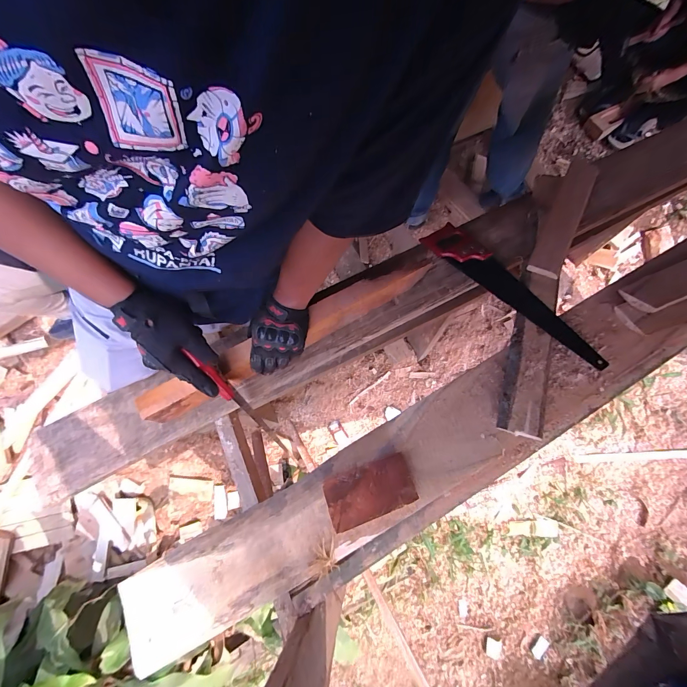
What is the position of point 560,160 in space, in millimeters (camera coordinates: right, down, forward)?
(1117, -943, 1678)

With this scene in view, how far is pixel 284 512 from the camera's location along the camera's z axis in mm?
628

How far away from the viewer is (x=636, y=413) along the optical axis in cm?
158.7

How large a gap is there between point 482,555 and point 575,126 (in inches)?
90.09

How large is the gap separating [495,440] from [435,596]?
1418mm

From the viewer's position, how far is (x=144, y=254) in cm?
35.5

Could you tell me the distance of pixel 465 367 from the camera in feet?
4.53

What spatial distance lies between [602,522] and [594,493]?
6.11 inches

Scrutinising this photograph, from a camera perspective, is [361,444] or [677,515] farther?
[677,515]

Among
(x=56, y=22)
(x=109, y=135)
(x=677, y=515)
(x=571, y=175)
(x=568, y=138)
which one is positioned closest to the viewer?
(x=56, y=22)

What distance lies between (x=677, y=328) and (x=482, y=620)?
1.69 meters

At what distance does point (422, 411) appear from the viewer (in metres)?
0.66

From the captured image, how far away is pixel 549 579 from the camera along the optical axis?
1.61 meters

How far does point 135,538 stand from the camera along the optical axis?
1.19m

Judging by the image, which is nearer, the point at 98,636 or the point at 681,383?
the point at 98,636

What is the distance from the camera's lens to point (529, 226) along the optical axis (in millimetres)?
793

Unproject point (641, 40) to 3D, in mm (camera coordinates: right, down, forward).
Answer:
(1456, -1481, 1587)

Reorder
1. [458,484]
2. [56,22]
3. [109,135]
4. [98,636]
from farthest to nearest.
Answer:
[98,636] > [458,484] > [109,135] > [56,22]

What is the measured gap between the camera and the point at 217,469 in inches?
49.93

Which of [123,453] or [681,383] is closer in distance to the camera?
[123,453]

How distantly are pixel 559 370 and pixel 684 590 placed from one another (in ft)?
5.54

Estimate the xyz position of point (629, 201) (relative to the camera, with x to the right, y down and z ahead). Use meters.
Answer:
(0.739, -0.366, 0.842)

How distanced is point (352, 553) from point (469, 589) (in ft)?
4.64
